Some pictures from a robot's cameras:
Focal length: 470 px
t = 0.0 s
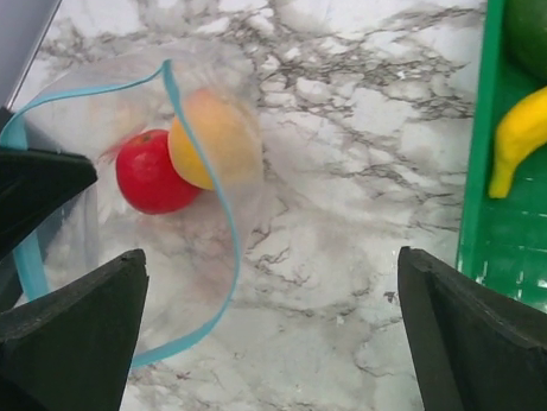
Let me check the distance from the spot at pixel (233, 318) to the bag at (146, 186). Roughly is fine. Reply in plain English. As the crow flies, the spot at pixel (233, 318) to the bag at (146, 186) is 5 in.
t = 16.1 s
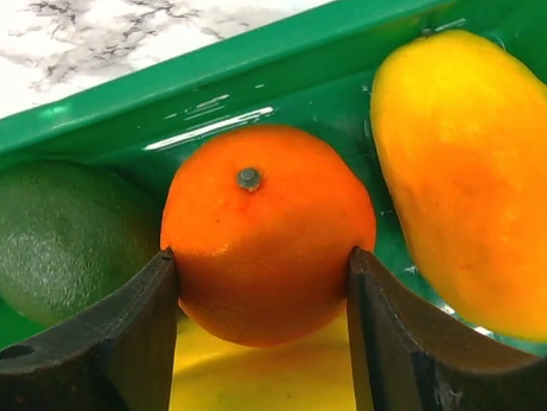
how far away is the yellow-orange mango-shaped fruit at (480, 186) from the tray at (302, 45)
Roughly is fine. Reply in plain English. The segment joining the tray at (302, 45) and the yellow-orange mango-shaped fruit at (480, 186) has a length of 3 in.
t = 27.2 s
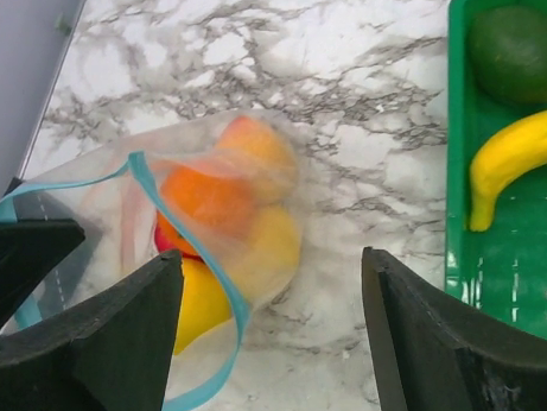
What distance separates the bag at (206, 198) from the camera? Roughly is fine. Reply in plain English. From the look of it, the bag at (206, 198) is 13 in from the camera.
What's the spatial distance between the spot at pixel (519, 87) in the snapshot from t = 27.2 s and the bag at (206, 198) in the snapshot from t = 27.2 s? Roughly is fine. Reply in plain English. Straight-line distance, the spot at pixel (519, 87) in the snapshot from t = 27.2 s to the bag at (206, 198) in the snapshot from t = 27.2 s: 10 in.
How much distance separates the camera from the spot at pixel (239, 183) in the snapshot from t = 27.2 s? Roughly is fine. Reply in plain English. The spot at pixel (239, 183) in the snapshot from t = 27.2 s lies at roughly 14 in from the camera.
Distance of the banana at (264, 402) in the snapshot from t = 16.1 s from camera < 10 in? yes
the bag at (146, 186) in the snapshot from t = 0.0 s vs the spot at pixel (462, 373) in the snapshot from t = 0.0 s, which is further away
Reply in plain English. Between the bag at (146, 186) in the snapshot from t = 0.0 s and the spot at pixel (462, 373) in the snapshot from t = 0.0 s, the one lying at greater depth is the bag at (146, 186) in the snapshot from t = 0.0 s.
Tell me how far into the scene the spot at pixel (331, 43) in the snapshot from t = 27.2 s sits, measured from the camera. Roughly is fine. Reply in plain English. Seen from the camera, the spot at pixel (331, 43) in the snapshot from t = 27.2 s lies at a depth of 18 in.
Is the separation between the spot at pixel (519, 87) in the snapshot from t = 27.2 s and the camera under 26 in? yes
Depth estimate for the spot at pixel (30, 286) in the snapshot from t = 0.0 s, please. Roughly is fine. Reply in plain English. The estimated depth of the spot at pixel (30, 286) in the snapshot from t = 0.0 s from the camera is 10 in.
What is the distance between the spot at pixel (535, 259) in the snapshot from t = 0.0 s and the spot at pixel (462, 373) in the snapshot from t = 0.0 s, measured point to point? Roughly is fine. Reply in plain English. The vector from the spot at pixel (535, 259) in the snapshot from t = 0.0 s to the spot at pixel (462, 373) in the snapshot from t = 0.0 s has a length of 11 in.
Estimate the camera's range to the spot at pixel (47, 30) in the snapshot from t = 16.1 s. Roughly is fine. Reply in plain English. The camera is separated from the spot at pixel (47, 30) in the snapshot from t = 16.1 s by 9 in.
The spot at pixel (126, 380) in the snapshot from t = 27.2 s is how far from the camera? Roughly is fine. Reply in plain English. The spot at pixel (126, 380) in the snapshot from t = 27.2 s is at a depth of 4 in.
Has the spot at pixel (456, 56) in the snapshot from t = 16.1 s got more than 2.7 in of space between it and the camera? yes
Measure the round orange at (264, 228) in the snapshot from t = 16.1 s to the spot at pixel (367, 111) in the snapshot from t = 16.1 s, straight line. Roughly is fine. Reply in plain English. From the round orange at (264, 228) in the snapshot from t = 16.1 s to the spot at pixel (367, 111) in the snapshot from t = 16.1 s it is 4 in.
